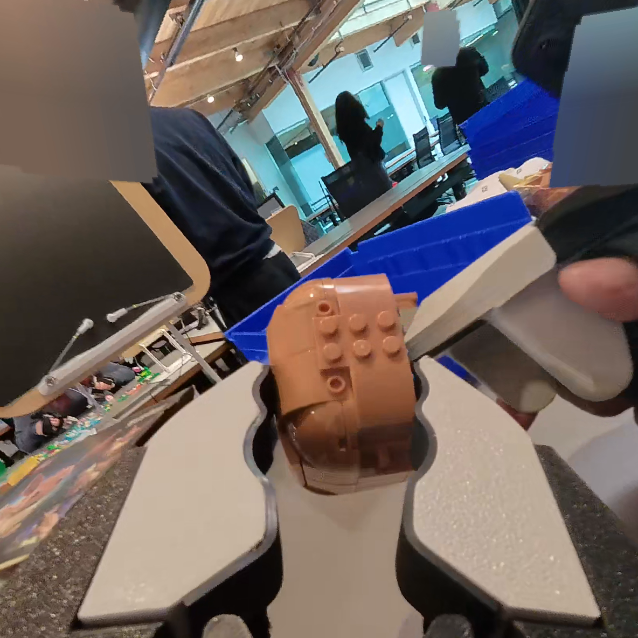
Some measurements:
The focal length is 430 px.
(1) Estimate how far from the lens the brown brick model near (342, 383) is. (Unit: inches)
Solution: 4.4
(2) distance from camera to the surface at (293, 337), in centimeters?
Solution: 12.4
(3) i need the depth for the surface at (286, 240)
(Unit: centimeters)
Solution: 232.4
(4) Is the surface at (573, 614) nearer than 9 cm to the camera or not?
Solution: Yes.
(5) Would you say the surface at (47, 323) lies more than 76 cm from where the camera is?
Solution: No.
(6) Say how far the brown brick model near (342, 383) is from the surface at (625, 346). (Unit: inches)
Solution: 3.7
